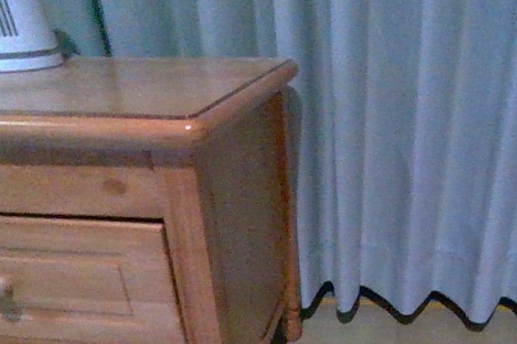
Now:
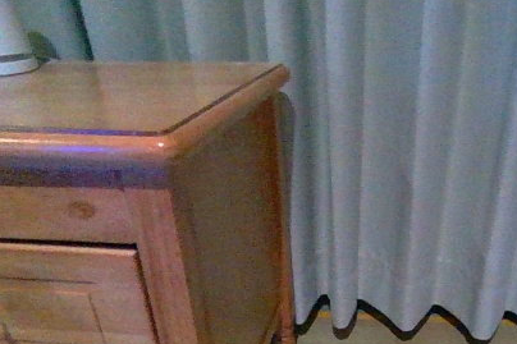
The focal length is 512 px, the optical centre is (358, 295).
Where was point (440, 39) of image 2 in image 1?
[440, 37]
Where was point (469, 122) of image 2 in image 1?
[468, 120]
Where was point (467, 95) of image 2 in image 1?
[467, 93]
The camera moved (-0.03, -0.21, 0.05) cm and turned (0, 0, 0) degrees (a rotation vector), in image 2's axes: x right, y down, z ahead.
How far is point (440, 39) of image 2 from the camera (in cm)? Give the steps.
Match in image 1: (440, 37)
Lens distortion: small
Without the rotation = (440, 37) rotated by (0, 0, 0) degrees = (440, 37)
Disparity in y = 37 - 39 = -2 px, too small to triangulate
Depth ~ 73.2 cm
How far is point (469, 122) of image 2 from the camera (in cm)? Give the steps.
Match in image 1: (468, 120)
Lens distortion: small
Without the rotation = (468, 120) rotated by (0, 0, 0) degrees = (468, 120)
Disparity in y = 120 - 122 = -2 px, too small to triangulate
Depth ~ 81.2 cm
